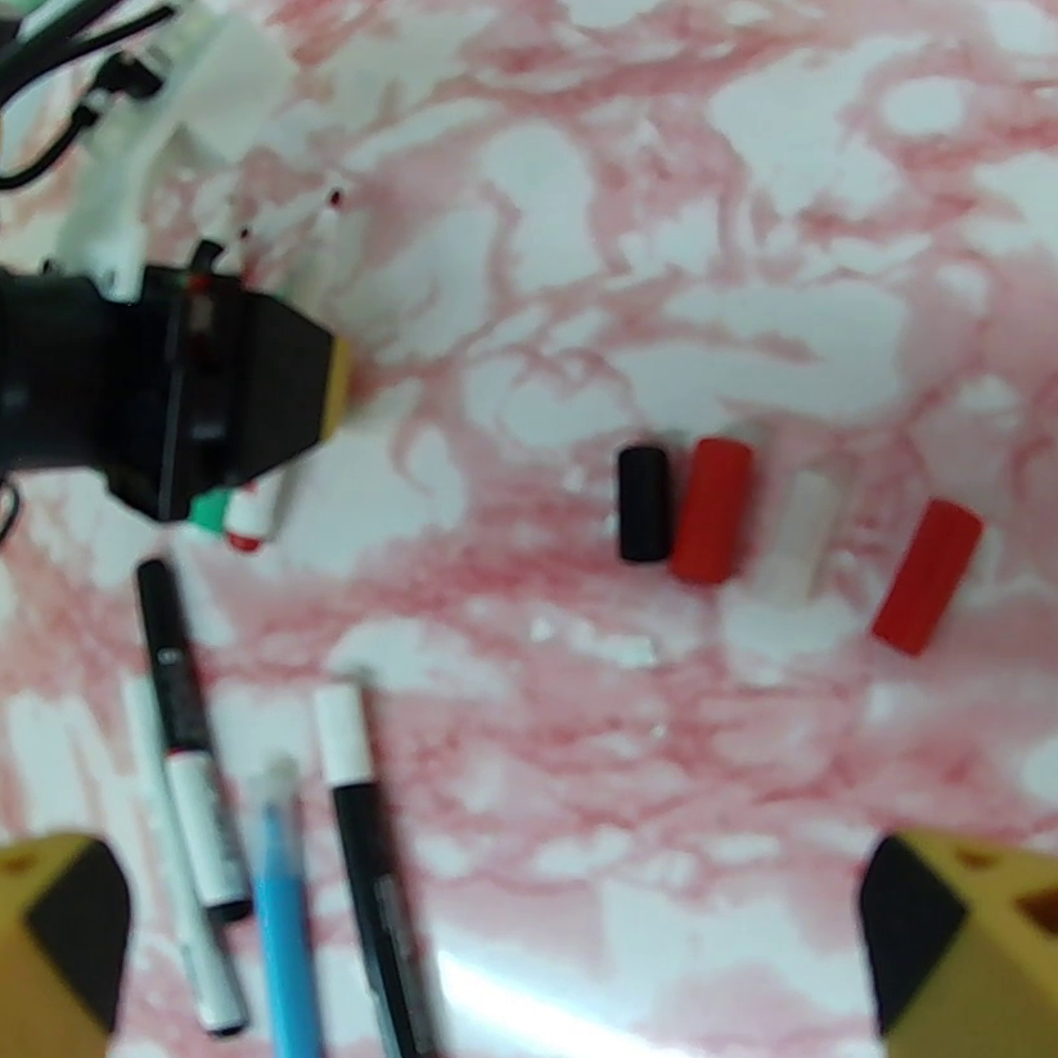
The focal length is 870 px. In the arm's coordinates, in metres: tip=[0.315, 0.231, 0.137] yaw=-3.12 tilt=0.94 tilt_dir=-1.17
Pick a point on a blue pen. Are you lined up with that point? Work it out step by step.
Blue pen: pixel (280, 885)
Where the gripper would land if it went straight down: (746, 841)
Offset right in the image ≈ -0.148 m
Offset up in the image ≈ -0.017 m
Image right, in the arm's axes = (cos(yaw), sin(yaw)) = (cos(-3.12), sin(-3.12)) = (-1.000, -0.022)
Image up, in the arm's axes = (-sin(yaw), cos(yaw)) = (0.022, -1.000)
Move = offset right × image right + offset up × image up = -0.148 × (-1.000, -0.022) + (-0.017) × (0.022, -1.000) = (0.148, 0.020) m
Target = tip + move = (0.315, 0.231) + (0.148, 0.020) = (0.463, 0.251) m
Distance to move = √(0.148² + 0.020²) = 0.149 m
Lined up (within 0.02 m)? 0.149 ≥ 0.02, so no
